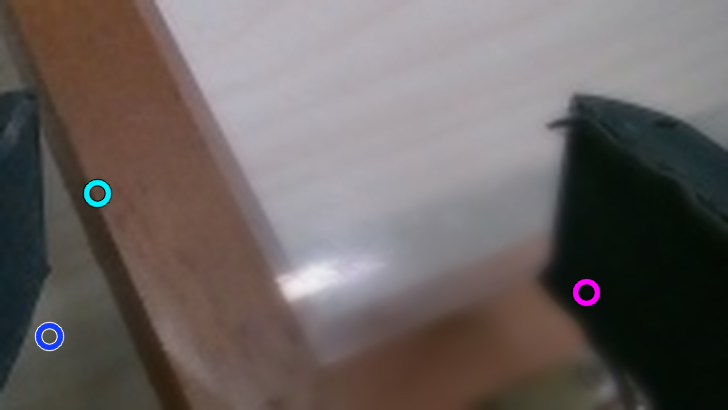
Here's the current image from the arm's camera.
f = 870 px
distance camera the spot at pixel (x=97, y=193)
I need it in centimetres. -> 10.0
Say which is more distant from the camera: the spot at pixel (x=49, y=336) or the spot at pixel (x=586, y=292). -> spot at pixel (x=49, y=336)
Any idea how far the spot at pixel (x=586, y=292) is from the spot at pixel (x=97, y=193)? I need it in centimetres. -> 5.7
